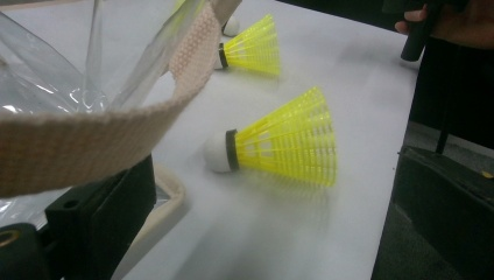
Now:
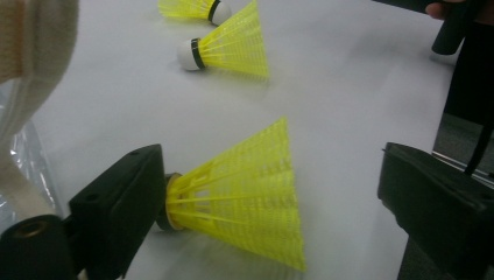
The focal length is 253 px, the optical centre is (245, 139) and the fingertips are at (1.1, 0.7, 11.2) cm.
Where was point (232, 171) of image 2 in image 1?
[287, 117]
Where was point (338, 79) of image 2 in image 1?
[332, 77]
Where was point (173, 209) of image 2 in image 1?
[240, 151]
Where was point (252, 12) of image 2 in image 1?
[269, 22]
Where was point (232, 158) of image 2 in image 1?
[281, 112]
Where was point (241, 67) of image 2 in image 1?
[259, 65]
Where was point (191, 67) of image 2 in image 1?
[217, 66]
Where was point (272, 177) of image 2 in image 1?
[316, 117]
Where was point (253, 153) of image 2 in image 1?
[300, 106]
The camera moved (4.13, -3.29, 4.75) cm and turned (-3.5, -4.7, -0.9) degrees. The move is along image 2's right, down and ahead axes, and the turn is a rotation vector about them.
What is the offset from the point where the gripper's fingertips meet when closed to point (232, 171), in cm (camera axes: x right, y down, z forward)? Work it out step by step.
In image 1: (287, 117)
Lens distortion: small
With the camera's turn undone = (287, 117) rotated by (3.5, 4.7, 0.9) degrees = (310, 102)
Disparity in x = 310 − 232 = 78 px
Pixels from centre = 310 − 245 = 65 px
Depth = (focal length × move right − pixels from centre × move ahead) / disparity = (253 × 4.13 − 65 × 4.75) / 78 = (1044.89 − 308.75) / 78 = 736.14 / 78 = 9.4 cm
Right of the camera = (x − centre x) × depth / focal length = (232 − 245) × 9.4 / 253 = -0.5 cm
Down from the camera = (y − centre y) × depth / focal length = (171 − 139) × 9.4 / 253 = 1.2 cm
From the fingertips = (right, down, depth) − fingertips = (-0.5, 1.2, 9.4) − (1.1, 0.7, 11.2) = (-1.6, 0.5, -1.8) cm
Is that point where the fingertips would close? yes
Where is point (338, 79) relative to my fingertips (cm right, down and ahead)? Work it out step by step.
In image 1: (332, 77)
Lens distortion: small
With the camera's turn undone = (332, 77) rotated by (3.5, 4.7, 0.9) degrees = (359, 60)
Disparity in x = 359 − 338 = 21 px
Pixels from centre = 359 − 245 = 114 px
Depth = (focal length × move right − pixels from centre × move ahead) / disparity = (253 × 4.13 − 114 × 4.75) / 21 = (1044.89 − 541.5) / 21 = 503.39 / 21 = 24.0 cm
Right of the camera = (x − centre x) × depth / focal length = (338 − 245) × 24.0 / 253 = 8.8 cm
Down from the camera = (y − centre y) × depth / focal length = (79 − 139) × 24.0 / 253 = -5.7 cm
From the fingertips = (right, down, depth) − fingertips = (8.8, -5.7, 24.0) − (1.1, 0.7, 11.2) = (7.7, -6.4, 12.8) cm
Is that point where the fingertips would close? no
